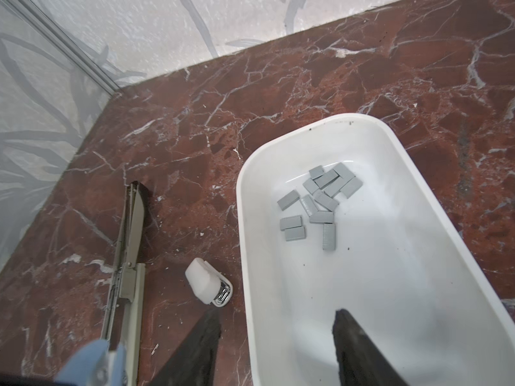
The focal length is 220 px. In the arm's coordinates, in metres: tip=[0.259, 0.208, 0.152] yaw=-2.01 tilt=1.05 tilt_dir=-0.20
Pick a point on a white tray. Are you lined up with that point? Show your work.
White tray: pixel (407, 279)
Going straight down, the gripper lands at: (328, 326)
Error right in the image ≈ 0.077 m
Error up in the image ≈ 0.034 m
Image right, in the arm's axes = (cos(yaw), sin(yaw)) = (cos(-2.01), sin(-2.01)) = (-0.425, -0.905)
Image up, in the arm's axes = (-sin(yaw), cos(yaw)) = (0.905, -0.425)
Move = error right × image right + error up × image up = 0.077 × (-0.425, -0.905) + 0.034 × (0.905, -0.425) = (-0.002, -0.084) m
Goal = tip + move = (0.259, 0.208) + (-0.002, -0.084) = (0.257, 0.124) m
Length of the move = √((-0.002)² + (-0.084)²) = 0.084 m
Lined up (within 0.02 m)? 0.084 ≥ 0.02, so no
